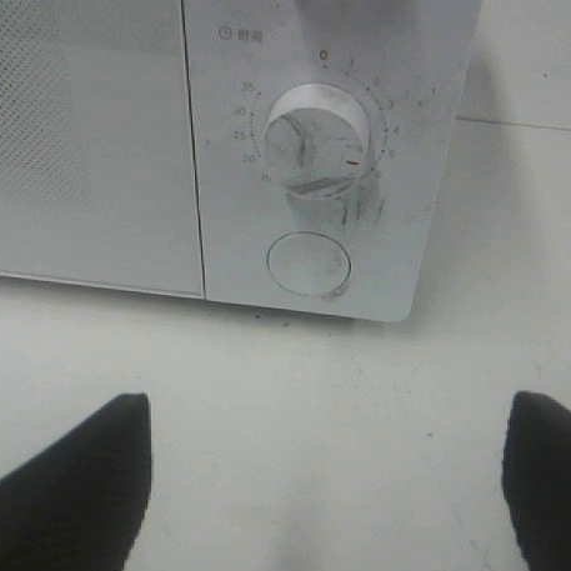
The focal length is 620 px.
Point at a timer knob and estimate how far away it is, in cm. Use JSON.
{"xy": [319, 125], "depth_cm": 20.5}
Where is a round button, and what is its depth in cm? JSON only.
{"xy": [307, 263], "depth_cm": 26.6}
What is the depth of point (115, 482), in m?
0.10
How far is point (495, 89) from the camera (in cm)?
53.4
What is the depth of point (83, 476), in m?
0.09
